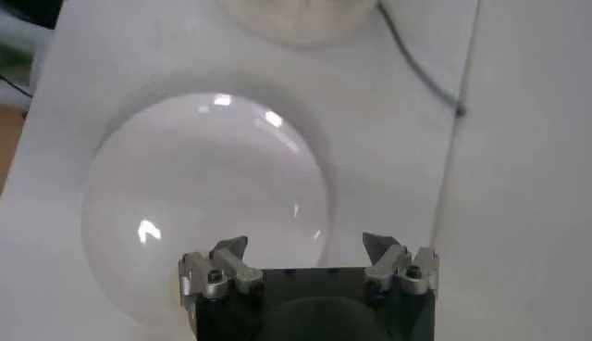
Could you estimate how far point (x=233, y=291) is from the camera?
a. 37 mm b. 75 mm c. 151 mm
c.
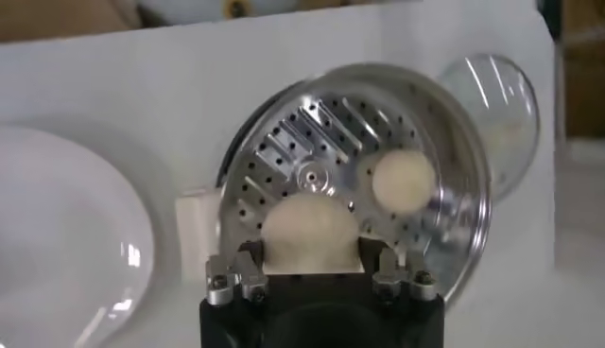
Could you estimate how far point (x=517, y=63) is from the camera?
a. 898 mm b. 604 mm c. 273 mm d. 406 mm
b.
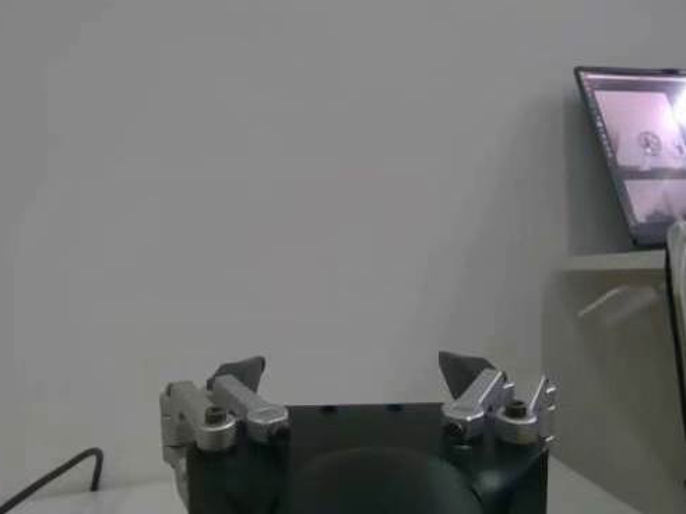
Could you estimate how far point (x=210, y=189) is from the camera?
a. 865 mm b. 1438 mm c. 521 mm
c.
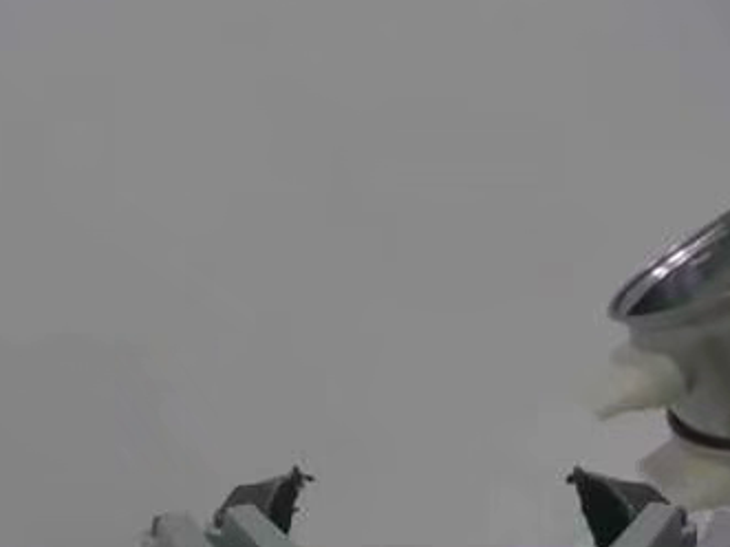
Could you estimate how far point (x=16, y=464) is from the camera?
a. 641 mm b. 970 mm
a.
